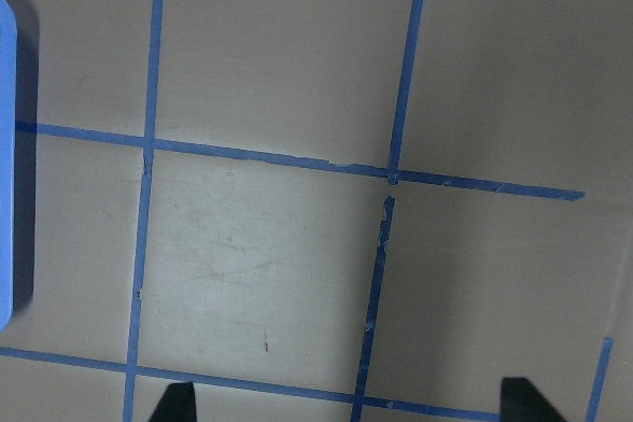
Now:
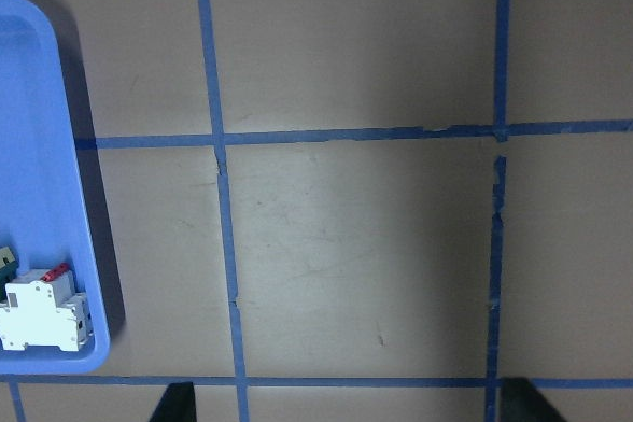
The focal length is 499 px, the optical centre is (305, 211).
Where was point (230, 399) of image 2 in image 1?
[118, 386]
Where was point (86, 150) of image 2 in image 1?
[26, 133]
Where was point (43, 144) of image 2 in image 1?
out of view
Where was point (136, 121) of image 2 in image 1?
[76, 114]
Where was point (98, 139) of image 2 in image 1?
[39, 125]
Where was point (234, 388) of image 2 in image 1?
[123, 375]
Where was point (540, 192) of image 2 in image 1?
[419, 233]
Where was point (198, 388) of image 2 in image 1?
[90, 370]
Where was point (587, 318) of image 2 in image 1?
[447, 351]
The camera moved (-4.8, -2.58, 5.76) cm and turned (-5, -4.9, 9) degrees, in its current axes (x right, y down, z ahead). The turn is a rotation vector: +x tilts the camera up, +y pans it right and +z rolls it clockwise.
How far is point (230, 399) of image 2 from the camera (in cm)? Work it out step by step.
Same point in image 1: (118, 386)
Lens distortion: small
Corrected for the turn = (118, 386) rotated by (5, 4.9, -9) degrees = (194, 357)
Shift in y = 357 - 399 = -42 px
Pixels from centre = 357 - 211 = 146 px
Depth = (focal length * move down - pixels from centre * move ahead) / shift = (499 * (-2.58) - 146 * 5.76) / (-42) = (-1287.42 - 840.96) / (-42) = -2128.38 / (-42) = 50.7 cm
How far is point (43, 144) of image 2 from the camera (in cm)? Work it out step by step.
Same point in image 1: out of view, so can't triangulate
Depth by eye ≈ 44.9 cm
